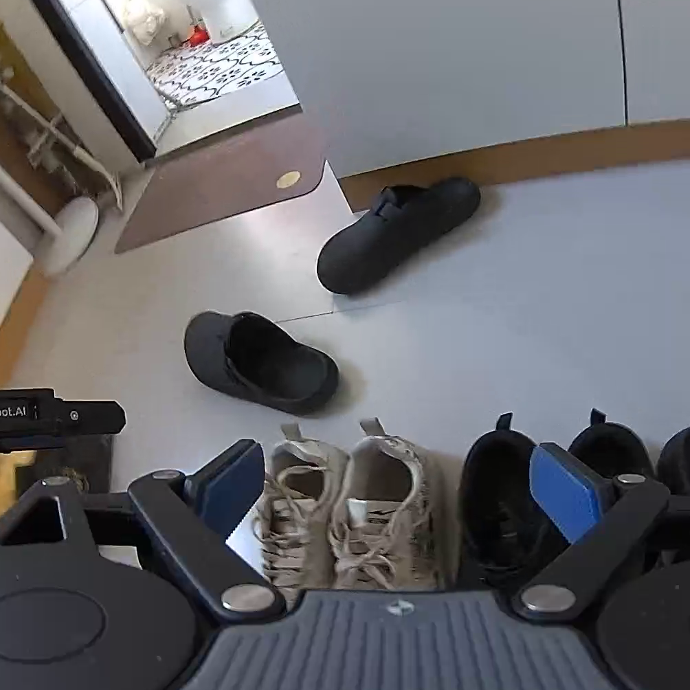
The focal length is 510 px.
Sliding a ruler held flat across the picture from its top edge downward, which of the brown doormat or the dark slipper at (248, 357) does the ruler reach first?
The brown doormat.
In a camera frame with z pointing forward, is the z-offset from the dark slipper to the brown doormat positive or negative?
Positive.
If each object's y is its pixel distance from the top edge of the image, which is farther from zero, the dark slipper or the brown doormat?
The dark slipper.
